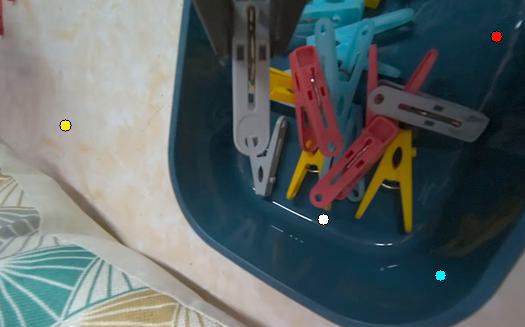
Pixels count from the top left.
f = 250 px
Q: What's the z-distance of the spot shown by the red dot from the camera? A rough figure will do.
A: From where the picture was taken, the spot shown by the red dot is about 13 centimetres away.
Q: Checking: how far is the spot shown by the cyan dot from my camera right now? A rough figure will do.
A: From where the picture was taken, the spot shown by the cyan dot is about 11 centimetres away.
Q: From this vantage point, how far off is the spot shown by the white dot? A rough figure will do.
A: Relative to the camera, the spot shown by the white dot sits at a depth of 17 centimetres.
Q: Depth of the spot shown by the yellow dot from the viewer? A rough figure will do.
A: From the lens, the spot shown by the yellow dot is about 33 centimetres away.
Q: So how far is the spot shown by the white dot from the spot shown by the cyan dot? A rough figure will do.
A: Between the spot shown by the white dot and the spot shown by the cyan dot, the distance is 7 centimetres.
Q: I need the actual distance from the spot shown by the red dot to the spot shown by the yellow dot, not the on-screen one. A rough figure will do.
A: The actual distance between the spot shown by the red dot and the spot shown by the yellow dot is close to 43 centimetres.
